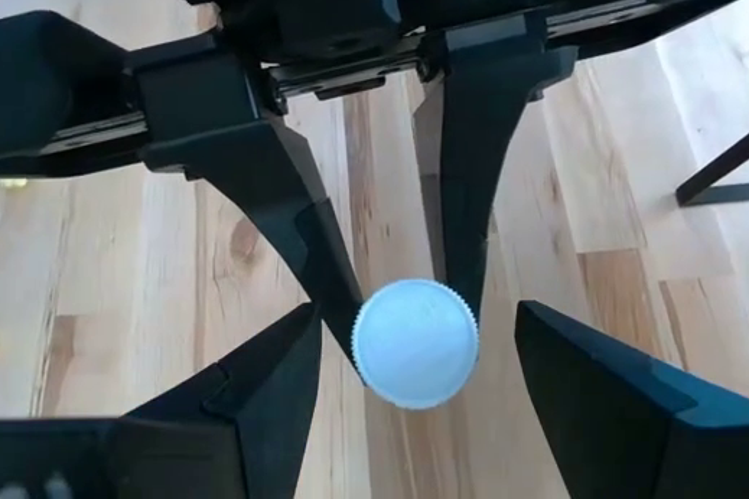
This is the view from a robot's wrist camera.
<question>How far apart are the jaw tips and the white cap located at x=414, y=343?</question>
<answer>1.4 centimetres.</answer>
